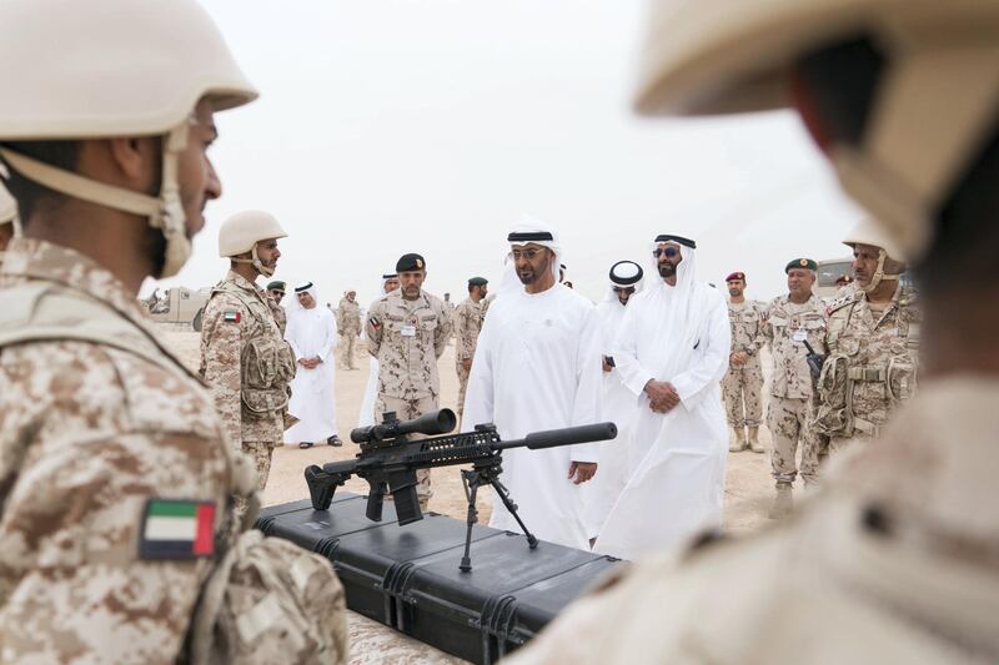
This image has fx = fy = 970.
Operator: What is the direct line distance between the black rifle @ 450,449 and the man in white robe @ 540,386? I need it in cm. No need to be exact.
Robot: 88 centimeters
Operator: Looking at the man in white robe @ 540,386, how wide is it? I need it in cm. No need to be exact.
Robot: 54 centimeters
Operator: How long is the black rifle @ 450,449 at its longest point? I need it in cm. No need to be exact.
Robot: 103 centimeters
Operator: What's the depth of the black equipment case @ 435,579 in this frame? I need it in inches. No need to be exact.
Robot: 117 inches
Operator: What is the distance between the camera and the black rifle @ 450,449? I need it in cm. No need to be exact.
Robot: 313 centimeters
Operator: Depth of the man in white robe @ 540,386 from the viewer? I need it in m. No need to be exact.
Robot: 3.93 meters
